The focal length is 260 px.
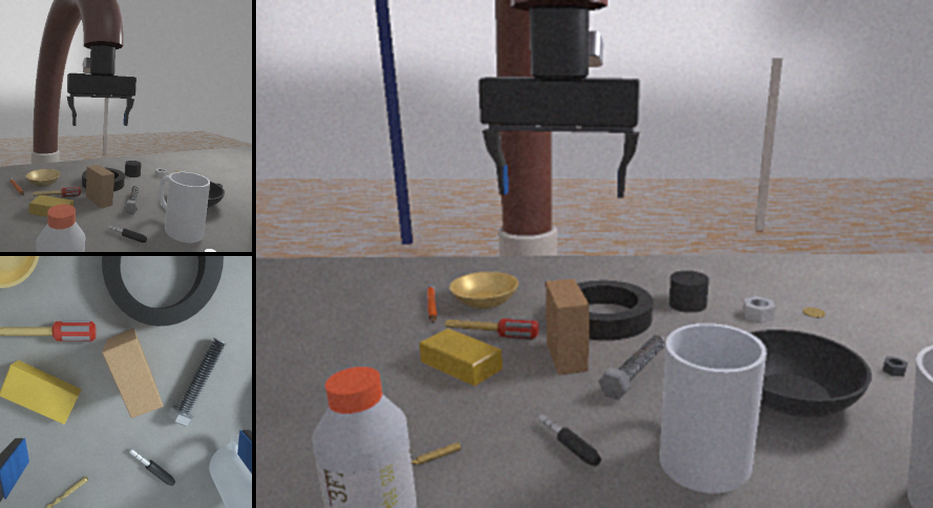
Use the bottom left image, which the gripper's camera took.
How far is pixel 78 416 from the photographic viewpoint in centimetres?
30.3

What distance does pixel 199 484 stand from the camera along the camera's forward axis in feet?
1.092

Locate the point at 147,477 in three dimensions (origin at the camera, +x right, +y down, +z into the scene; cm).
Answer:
(2.8, 12.1, 33.0)

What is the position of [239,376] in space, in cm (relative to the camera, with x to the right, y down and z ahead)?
(12.6, -0.7, 28.7)

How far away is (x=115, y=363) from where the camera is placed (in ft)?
0.688

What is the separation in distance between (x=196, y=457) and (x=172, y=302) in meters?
0.187

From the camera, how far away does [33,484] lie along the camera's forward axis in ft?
1.093

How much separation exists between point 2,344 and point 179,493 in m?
0.280

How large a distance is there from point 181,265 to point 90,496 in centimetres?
29.3

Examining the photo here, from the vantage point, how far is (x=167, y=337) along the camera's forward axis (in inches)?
10.80

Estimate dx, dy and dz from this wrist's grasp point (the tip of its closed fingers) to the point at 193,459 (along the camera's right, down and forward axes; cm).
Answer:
(8.0, 6.6, 19.7)

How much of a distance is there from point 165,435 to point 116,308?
156mm

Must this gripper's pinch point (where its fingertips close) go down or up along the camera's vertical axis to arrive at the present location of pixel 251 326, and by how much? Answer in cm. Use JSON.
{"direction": "up", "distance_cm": 8.8}

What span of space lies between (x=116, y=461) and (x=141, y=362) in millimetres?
162

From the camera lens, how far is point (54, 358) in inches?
11.08

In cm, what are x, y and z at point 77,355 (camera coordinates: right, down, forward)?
(-5.2, -2.9, 28.0)

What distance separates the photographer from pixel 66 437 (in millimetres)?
312

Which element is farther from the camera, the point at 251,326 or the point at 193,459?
the point at 193,459

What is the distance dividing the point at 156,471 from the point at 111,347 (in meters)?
0.175

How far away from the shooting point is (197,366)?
284mm

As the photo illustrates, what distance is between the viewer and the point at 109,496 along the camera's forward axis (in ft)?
1.111
